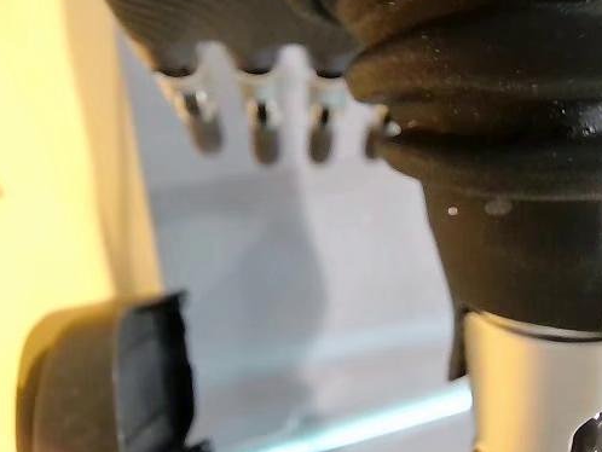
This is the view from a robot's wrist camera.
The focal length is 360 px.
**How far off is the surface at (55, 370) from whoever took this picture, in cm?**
Around 16.9 cm.

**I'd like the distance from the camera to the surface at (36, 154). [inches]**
Looks like 8.3 in.

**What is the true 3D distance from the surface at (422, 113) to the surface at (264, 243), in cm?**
I get 75.3 cm.

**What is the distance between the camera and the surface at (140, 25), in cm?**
Around 8.4 cm.

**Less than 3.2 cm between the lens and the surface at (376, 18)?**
No

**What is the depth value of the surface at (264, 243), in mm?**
Close to 813 mm.

